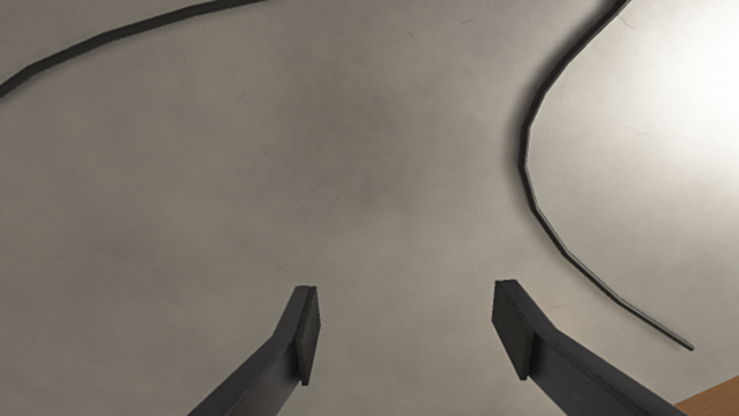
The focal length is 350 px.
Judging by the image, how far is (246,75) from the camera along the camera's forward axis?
166 millimetres

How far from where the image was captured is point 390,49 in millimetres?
163

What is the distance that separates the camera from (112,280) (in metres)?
0.207

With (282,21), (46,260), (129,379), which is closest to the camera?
(282,21)

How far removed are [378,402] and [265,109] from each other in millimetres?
210

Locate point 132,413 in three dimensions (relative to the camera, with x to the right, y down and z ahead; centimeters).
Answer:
(-16.8, 14.5, 24.9)

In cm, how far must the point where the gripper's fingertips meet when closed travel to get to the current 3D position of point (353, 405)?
15.0

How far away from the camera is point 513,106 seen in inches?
6.84

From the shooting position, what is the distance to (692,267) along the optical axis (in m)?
0.211

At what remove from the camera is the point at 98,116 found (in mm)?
172

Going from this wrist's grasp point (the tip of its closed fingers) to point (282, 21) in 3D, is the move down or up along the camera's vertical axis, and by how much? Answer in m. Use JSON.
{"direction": "up", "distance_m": 0.122}

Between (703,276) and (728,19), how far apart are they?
14.4cm

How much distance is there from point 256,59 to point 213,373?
20.1 cm

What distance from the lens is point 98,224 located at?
19.3 centimetres

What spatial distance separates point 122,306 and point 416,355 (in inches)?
7.32

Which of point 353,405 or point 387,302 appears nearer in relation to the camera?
point 387,302

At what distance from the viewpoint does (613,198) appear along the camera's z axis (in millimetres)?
193

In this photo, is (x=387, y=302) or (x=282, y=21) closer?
(x=282, y=21)

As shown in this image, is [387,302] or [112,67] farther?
[387,302]

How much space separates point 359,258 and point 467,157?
0.082 m

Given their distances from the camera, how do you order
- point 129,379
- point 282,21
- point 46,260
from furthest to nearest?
point 129,379, point 46,260, point 282,21

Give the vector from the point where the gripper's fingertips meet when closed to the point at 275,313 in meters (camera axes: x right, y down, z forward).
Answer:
(-0.073, 0.027, 0.077)

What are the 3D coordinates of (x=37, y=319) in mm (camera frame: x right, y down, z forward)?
(-204, 69, 217)

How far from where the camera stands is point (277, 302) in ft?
0.706

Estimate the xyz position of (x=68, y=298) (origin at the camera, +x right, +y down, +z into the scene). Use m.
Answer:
(-0.180, 0.054, 0.211)

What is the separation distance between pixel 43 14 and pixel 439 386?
11.71 inches
